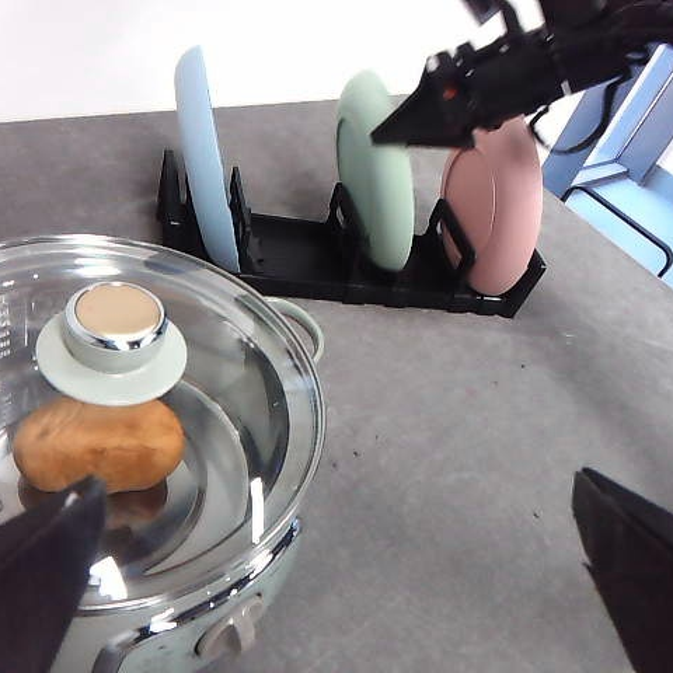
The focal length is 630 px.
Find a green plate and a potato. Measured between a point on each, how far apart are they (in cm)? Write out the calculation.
Green plate: pixel (376, 171), depth ≈ 56.4 cm
Potato: pixel (70, 440), depth ≈ 35.9 cm
Difference across the image ≈ 27.3 cm
Depth difference = 56.4 − 35.9 = 20.5 cm
Straight-line distance = √(difference across the image² + depth difference²) = √(27.3² + 20.5²) = 34.1 cm
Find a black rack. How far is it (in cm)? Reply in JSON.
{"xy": [292, 258], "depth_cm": 68.7}
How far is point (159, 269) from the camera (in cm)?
42.1
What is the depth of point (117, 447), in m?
0.366
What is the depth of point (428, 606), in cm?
46.1
